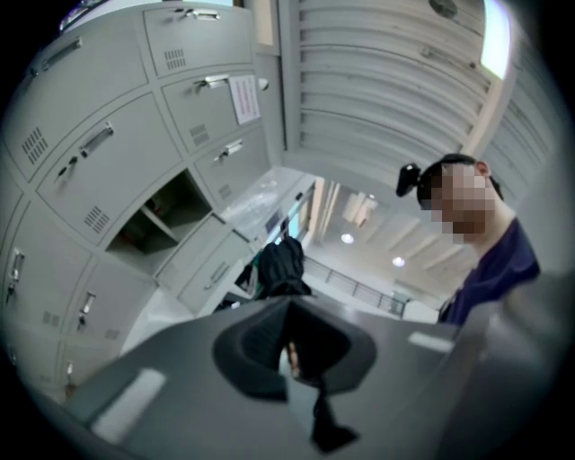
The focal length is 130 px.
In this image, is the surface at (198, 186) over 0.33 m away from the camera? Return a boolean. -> true
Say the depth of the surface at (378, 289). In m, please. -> 4.637
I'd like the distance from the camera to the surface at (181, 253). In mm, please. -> 501
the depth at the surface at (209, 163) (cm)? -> 48.1
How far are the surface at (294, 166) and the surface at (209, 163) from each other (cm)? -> 142.5
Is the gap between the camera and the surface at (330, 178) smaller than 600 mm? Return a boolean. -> false
